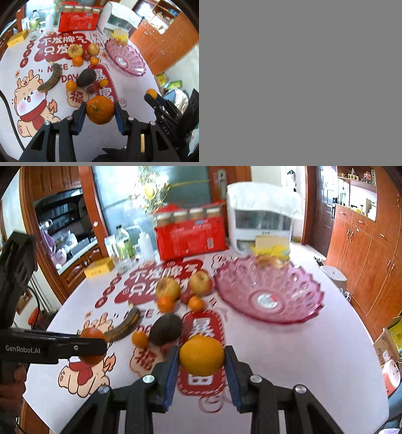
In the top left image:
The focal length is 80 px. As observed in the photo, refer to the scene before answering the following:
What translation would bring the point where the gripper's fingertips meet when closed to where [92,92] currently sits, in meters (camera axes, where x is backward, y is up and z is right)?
(-0.143, 0.008, -0.022)

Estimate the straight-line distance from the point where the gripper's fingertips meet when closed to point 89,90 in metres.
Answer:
0.14

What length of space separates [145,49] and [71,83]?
2.08 metres

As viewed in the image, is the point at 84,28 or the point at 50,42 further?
the point at 84,28

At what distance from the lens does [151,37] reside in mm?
1317

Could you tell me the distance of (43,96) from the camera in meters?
0.22

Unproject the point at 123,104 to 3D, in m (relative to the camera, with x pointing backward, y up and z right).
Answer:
(-0.318, -0.089, 0.110)

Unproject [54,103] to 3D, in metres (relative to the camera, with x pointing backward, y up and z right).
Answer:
(-0.227, -0.065, -0.154)

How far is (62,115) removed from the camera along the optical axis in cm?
22.1

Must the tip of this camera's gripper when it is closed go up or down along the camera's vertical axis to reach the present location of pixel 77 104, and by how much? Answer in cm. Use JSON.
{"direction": "down", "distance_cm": 3.4}

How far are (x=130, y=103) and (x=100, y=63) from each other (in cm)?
24.1

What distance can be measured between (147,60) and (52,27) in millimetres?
2036

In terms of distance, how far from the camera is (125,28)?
0.48 meters

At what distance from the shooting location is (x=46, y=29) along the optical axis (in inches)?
13.72

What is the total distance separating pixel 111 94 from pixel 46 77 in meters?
0.28

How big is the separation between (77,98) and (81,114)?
0.19 metres

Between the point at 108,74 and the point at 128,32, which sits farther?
the point at 128,32

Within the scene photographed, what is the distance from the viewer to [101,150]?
0.675 feet

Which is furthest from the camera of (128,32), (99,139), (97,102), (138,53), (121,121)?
(128,32)

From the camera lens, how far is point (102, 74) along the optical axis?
34.6 centimetres

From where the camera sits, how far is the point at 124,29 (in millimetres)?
479

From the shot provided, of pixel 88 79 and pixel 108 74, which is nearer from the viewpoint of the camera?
pixel 88 79

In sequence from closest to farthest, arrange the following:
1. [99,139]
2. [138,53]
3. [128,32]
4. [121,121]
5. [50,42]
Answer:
1. [121,121]
2. [99,139]
3. [50,42]
4. [138,53]
5. [128,32]

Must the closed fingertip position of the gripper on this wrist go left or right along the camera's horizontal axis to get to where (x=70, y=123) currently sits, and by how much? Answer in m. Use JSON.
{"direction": "left", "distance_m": 0.029}

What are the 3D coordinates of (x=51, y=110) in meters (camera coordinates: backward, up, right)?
(-0.213, -0.089, -0.160)

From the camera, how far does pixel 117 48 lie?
440 millimetres

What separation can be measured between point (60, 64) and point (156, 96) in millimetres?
366
